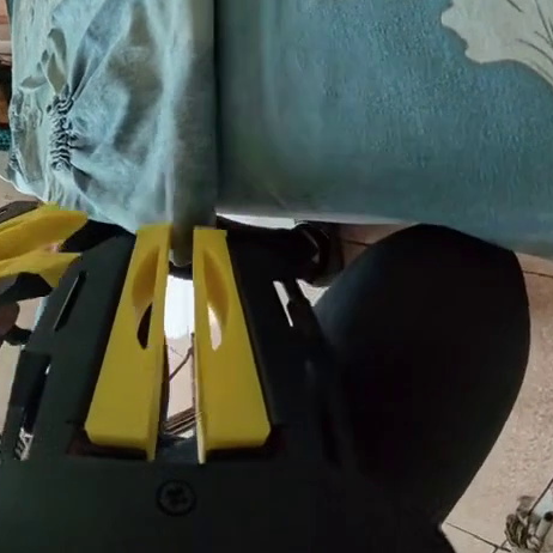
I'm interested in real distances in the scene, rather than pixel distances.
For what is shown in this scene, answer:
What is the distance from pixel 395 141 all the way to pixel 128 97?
0.893 feet

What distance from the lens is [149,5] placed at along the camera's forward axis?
0.239m

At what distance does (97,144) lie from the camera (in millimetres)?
356

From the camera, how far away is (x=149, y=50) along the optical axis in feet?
0.864

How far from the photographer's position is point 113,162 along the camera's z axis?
0.338 meters

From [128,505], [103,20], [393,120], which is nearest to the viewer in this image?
[128,505]

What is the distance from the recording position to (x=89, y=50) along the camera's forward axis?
0.326 metres

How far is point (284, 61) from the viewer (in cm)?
19.7

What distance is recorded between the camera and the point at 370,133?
0.577ft

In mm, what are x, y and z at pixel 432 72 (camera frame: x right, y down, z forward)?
(84, -96, 143)

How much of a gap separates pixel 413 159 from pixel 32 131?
3.186 ft

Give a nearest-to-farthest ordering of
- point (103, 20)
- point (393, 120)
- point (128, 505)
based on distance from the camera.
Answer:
1. point (128, 505)
2. point (393, 120)
3. point (103, 20)

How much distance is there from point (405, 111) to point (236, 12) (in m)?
0.156

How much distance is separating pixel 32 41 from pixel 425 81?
1.228 metres

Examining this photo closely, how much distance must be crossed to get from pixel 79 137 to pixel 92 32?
5.81 inches

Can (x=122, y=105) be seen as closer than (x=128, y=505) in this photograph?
No

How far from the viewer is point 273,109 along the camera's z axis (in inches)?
8.33

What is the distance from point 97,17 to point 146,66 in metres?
0.143

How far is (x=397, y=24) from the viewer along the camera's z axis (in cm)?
14.5

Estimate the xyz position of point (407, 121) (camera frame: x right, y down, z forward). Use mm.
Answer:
(72, -76, 160)

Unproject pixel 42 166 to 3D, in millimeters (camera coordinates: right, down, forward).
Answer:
(-605, -286, 700)

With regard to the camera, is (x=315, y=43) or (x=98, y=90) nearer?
(x=315, y=43)

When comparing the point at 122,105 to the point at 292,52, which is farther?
the point at 122,105
